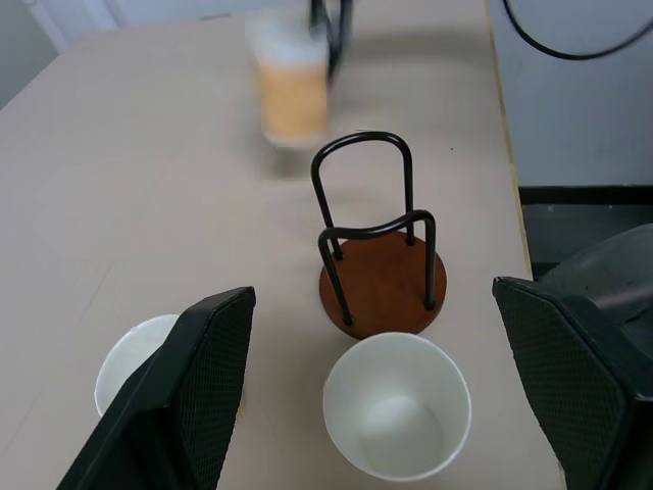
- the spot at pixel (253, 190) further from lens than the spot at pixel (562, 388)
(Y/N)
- Y
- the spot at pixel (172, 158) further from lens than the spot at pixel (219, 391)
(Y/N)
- Y
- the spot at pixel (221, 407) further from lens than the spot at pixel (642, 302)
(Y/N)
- N
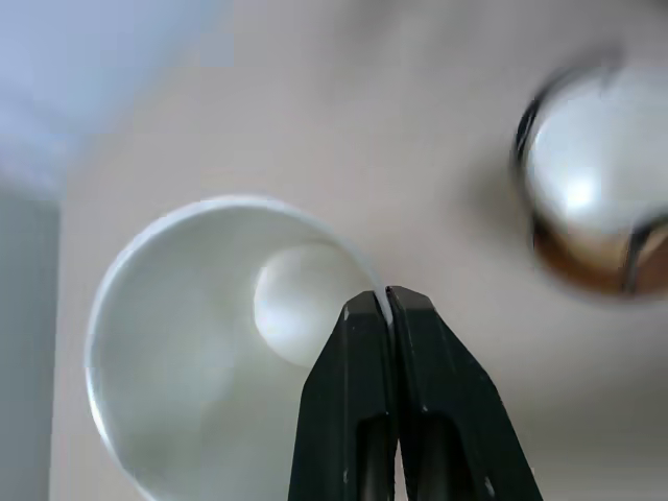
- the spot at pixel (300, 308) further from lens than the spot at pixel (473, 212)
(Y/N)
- N
